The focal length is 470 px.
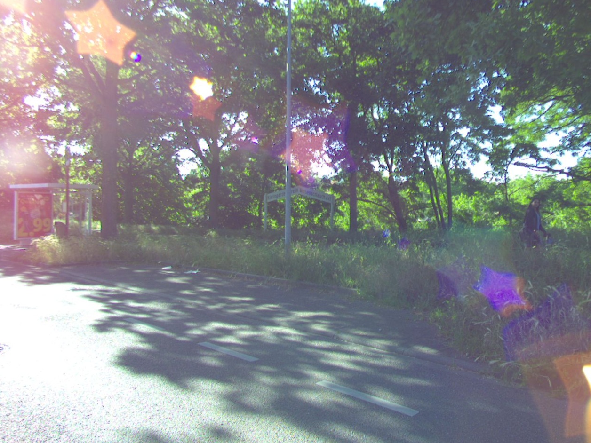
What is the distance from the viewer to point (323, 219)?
91.6 feet

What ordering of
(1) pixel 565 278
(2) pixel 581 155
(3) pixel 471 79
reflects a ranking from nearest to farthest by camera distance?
(3) pixel 471 79, (1) pixel 565 278, (2) pixel 581 155

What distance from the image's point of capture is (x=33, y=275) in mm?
12072

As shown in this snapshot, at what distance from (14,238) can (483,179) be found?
824 inches

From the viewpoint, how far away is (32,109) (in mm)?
26736

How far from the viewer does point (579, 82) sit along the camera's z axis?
781 cm

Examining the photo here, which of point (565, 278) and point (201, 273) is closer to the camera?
point (565, 278)

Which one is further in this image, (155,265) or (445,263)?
(155,265)

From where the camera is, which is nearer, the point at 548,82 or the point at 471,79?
the point at 471,79

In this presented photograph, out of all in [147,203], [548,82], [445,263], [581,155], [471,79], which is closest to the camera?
[471,79]

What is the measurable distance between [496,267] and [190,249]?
32.0ft

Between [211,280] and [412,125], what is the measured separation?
920 centimetres

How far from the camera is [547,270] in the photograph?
541 cm

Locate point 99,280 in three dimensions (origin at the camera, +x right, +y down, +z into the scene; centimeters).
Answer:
(-425, 125, 1087)

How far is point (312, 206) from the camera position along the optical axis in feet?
89.2

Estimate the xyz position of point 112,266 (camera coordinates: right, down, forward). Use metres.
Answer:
(-4.85, 1.16, 13.19)

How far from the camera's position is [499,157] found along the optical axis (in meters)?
20.5

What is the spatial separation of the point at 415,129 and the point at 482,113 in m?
5.12

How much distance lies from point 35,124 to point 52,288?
18.7m

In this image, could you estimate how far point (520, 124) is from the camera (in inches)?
962

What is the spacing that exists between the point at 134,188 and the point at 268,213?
12.0 m

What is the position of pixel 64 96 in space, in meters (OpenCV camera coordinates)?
(-12.26, -6.52, 26.17)

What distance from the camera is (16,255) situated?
54.0 ft
